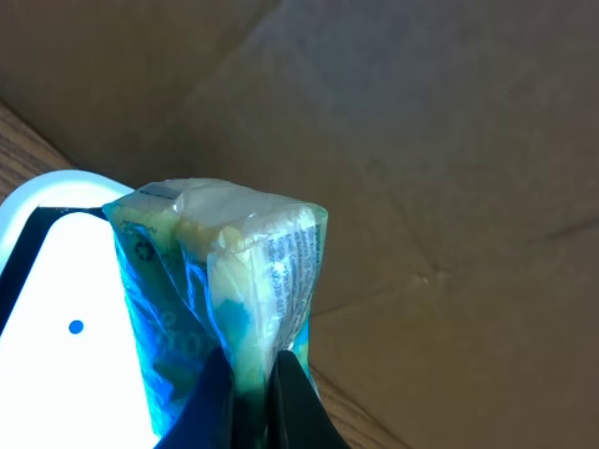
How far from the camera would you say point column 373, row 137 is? Approximately 17.4 centimetres.
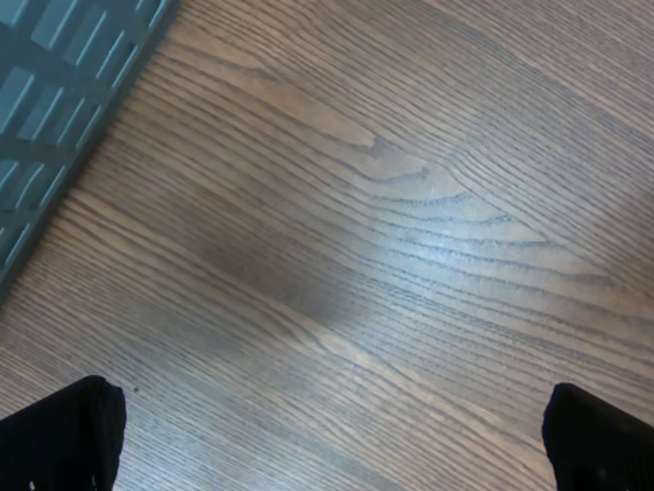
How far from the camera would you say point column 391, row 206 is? Approximately 28.6 centimetres.
